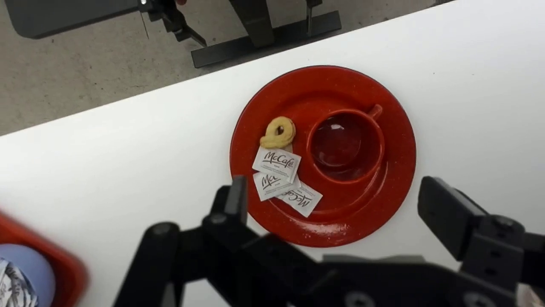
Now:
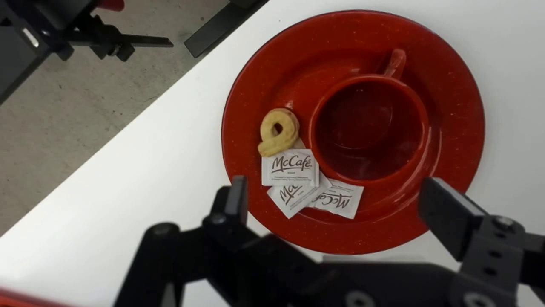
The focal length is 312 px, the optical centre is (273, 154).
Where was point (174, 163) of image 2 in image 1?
[187, 129]
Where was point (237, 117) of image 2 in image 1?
[254, 111]
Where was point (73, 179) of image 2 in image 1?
[93, 112]
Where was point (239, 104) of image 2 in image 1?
[259, 102]
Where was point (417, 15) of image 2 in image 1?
[394, 92]
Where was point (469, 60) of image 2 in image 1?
[416, 133]
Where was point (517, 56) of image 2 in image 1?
[444, 141]
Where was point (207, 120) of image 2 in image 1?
[228, 107]
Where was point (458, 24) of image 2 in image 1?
[416, 107]
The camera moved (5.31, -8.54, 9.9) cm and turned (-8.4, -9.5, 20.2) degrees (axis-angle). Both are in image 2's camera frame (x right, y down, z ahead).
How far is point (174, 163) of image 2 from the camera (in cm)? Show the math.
In image 1: (187, 129)
Lens distortion: small
With the camera's turn undone = (187, 129) rotated by (8.4, 9.5, -20.2) degrees = (228, 107)
Shift in y = 107 - 163 = -56 px
Pixels from centre = 107 - 154 = -47 px
Depth = (focal length × move down - pixels from centre × move ahead) / shift = (312 × (-8.54) - (-47) × 9.9) / (-56) = (-2664.48 - (-465.3)) / (-56) = -2199.18 / (-56) = 39.3 cm
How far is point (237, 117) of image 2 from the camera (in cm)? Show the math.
In image 1: (254, 111)
Lens distortion: small
With the camera's turn undone = (254, 111) rotated by (8.4, 9.5, -20.2) degrees = (283, 64)
Shift in y = 64 - 117 = -53 px
Pixels from centre = 64 - 154 = -90 px
Depth = (focal length × move down - pixels from centre × move ahead) / shift = (312 × (-8.54) - (-90) × 9.9) / (-53) = (-2664.48 - (-891)) / (-53) = -1773.48 / (-53) = 33.5 cm
